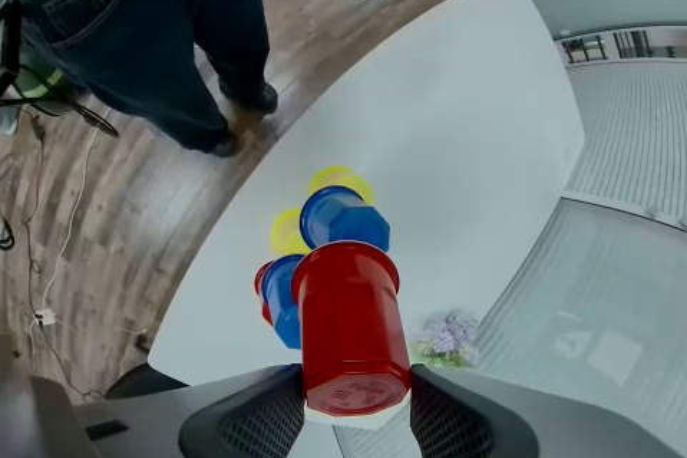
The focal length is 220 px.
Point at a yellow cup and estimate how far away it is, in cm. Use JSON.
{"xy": [332, 177], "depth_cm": 27.4}
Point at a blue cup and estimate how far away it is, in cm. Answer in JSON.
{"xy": [277, 279], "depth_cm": 18.9}
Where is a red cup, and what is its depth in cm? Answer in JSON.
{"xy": [344, 286], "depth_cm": 11.4}
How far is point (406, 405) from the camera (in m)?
0.54
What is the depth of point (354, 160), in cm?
28.0
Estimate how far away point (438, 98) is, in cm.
28.7
